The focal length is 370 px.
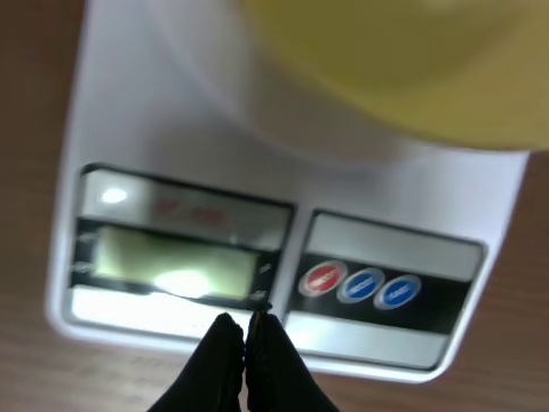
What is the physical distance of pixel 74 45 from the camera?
120 millimetres

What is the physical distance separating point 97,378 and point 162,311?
45mm

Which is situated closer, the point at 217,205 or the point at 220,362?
the point at 220,362

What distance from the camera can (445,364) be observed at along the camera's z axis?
149mm

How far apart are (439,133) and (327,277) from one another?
0.077m

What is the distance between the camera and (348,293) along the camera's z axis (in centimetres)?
13.3

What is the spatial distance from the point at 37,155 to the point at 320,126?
97 mm

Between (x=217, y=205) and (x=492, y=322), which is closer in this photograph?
(x=217, y=205)

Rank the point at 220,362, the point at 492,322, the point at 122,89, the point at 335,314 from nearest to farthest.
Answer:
the point at 220,362 → the point at 122,89 → the point at 335,314 → the point at 492,322

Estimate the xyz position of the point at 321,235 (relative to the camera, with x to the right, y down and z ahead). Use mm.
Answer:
(16, 10, 126)

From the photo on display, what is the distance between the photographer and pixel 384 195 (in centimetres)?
12.6

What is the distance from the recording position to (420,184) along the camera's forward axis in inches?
5.02

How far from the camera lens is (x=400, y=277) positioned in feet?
0.443

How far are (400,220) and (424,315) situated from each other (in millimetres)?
40

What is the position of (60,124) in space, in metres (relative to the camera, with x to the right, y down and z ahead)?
(-0.074, -0.028, 0.123)

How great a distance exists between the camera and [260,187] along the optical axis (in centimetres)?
11.8

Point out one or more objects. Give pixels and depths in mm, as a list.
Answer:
- grey display [178,262]: 120 mm
- coloured buttons [359,284]: 133 mm

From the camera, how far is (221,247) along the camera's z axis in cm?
12.1
